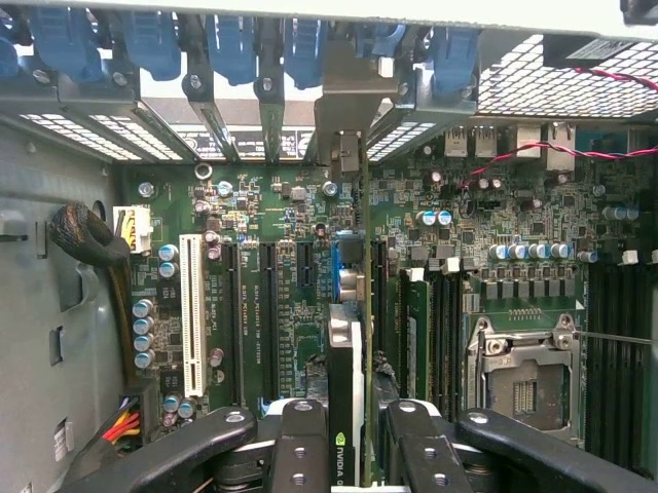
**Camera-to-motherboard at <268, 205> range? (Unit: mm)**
227 mm

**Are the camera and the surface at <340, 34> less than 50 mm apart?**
no

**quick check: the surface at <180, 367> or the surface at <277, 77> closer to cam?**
the surface at <277, 77>

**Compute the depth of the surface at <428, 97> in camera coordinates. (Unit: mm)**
124 mm

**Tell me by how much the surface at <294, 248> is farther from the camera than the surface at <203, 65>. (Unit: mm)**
116 mm

